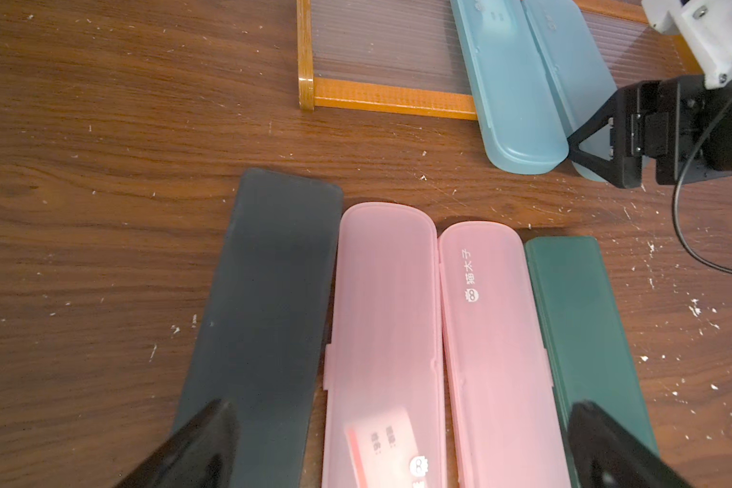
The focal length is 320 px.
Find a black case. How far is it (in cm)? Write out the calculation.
Pixel: (271, 301)
Edge pixels: (202, 319), (323, 343)
Size in pixels = √((323 - 202)² + (343 - 319)²) = 123 px
Actual size ≈ 7.0 cm
Distance = focal length · actual size / size in pixels = 320 · 7.0 / 123 = 18.2 cm
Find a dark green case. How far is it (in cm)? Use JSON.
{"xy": [580, 310], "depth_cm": 25.6}
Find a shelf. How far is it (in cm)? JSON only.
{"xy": [390, 100], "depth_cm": 27.6}
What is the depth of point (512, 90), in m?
0.296
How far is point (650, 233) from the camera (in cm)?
34.6
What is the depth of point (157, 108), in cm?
24.3
